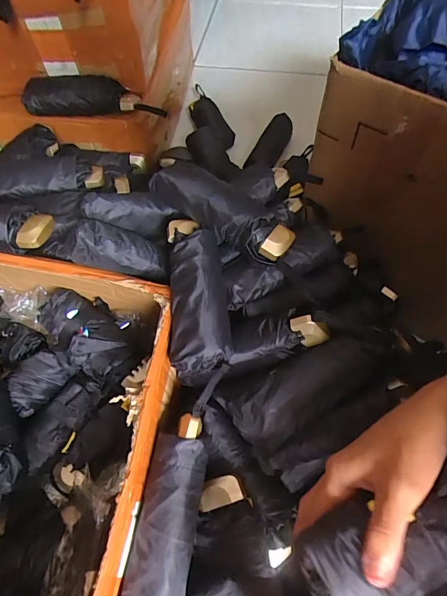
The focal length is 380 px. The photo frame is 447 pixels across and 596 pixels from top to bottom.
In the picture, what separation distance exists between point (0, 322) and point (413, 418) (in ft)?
1.69

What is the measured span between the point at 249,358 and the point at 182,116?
0.69m

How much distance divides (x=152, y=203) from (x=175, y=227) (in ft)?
0.20

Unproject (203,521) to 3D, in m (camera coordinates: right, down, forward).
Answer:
(-0.019, 0.214, 0.366)

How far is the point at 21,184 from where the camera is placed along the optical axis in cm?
52.9

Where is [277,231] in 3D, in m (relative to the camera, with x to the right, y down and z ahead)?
(0.060, -0.074, 0.423)

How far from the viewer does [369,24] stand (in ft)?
1.33

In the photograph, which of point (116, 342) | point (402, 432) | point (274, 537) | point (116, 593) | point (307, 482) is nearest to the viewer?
point (402, 432)

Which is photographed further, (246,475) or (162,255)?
(162,255)

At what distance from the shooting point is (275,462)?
39.7 centimetres

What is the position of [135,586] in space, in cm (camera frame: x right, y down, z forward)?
(-7.3, 24.0, 31.9)

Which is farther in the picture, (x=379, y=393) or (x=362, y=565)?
(x=379, y=393)

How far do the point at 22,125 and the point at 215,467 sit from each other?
0.56 m

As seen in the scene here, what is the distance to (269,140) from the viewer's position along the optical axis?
77.6cm

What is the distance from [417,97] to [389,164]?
79mm

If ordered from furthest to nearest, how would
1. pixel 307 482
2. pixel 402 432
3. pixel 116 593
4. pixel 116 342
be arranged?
pixel 116 342 > pixel 307 482 > pixel 116 593 > pixel 402 432

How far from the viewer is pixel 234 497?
0.37 m

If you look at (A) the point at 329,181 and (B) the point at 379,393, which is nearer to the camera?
(B) the point at 379,393

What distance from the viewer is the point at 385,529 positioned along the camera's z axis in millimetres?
230

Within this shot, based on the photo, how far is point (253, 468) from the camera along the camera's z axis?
406 mm

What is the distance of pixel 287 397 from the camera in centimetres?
36.4

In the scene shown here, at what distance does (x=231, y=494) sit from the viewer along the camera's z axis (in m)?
0.37

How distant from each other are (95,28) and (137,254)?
0.35 metres
